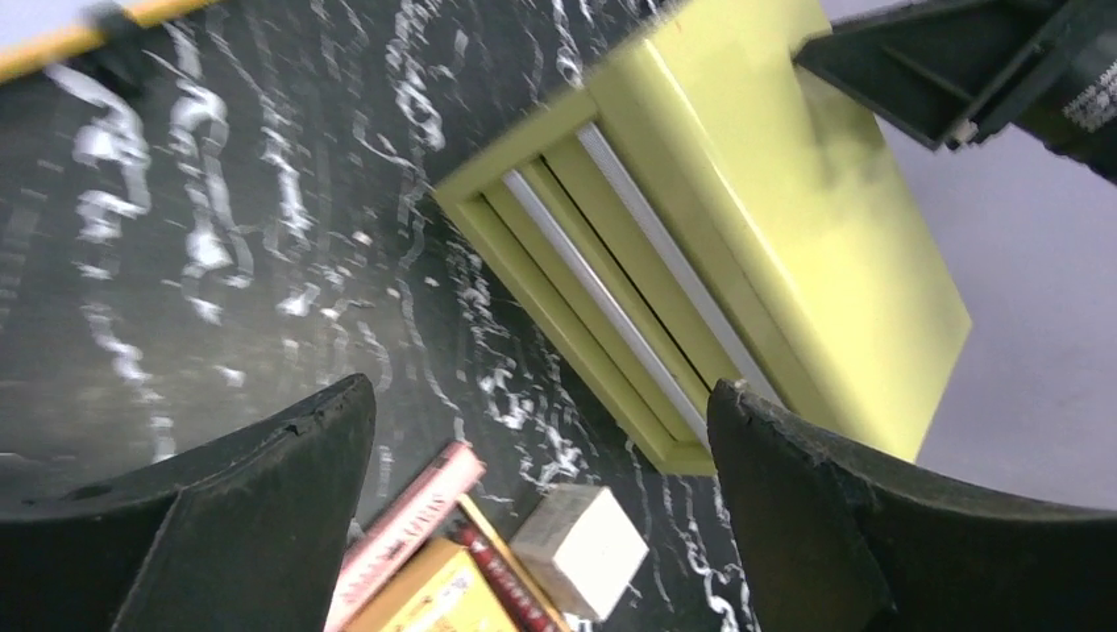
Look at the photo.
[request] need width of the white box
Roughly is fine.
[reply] Around 7 centimetres.
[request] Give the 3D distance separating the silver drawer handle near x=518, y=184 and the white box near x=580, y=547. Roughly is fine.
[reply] Around 21 centimetres.
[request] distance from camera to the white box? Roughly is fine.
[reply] Around 33 centimetres.
